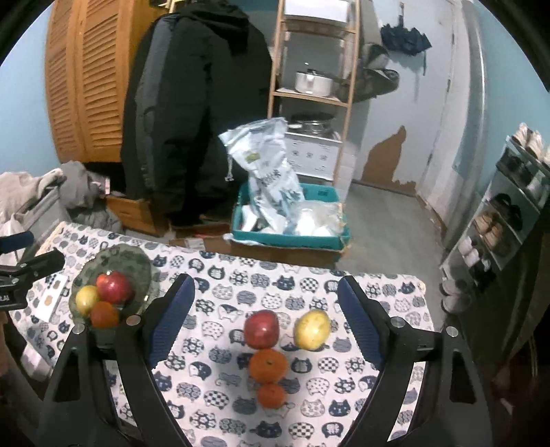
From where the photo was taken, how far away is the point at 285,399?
0.25 meters

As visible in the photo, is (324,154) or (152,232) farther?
(152,232)

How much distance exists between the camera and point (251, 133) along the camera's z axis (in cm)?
57.3

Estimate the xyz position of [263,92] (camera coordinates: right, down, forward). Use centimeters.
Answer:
(-0.8, -49.6, 70.5)

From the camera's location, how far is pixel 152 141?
0.57m

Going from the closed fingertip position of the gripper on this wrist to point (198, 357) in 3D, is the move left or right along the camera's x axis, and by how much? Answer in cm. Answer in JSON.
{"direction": "left", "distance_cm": 12.1}

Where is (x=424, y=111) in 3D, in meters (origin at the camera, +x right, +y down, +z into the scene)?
(1.222, -0.858, 1.125)

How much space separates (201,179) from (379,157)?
55.47 inches

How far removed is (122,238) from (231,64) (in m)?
0.63

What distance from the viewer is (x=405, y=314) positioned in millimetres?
373

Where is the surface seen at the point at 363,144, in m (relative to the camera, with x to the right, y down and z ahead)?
(0.754, -0.603, 1.435)

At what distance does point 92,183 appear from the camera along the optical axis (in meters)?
0.76

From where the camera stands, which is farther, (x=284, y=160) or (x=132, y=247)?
(x=284, y=160)

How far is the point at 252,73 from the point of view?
65.3cm

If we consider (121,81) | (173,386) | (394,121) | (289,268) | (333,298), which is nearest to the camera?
(173,386)

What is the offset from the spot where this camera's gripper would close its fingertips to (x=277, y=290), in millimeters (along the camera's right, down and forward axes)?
(24, 107, 307)

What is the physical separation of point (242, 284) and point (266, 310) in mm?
105

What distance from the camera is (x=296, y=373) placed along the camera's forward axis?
0.31 m

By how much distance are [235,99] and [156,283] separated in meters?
0.57

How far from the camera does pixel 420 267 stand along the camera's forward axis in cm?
97.1

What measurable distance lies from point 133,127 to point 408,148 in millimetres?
1805

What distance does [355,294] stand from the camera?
9.0cm

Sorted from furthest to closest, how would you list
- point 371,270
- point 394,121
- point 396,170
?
point 396,170, point 394,121, point 371,270

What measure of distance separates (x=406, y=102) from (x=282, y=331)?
5.510 feet

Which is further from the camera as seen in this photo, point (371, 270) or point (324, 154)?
point (371, 270)

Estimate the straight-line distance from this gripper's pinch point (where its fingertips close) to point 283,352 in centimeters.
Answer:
29.5

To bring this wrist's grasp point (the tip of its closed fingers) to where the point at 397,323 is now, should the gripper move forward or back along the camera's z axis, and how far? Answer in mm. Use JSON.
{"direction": "back", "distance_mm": 61}
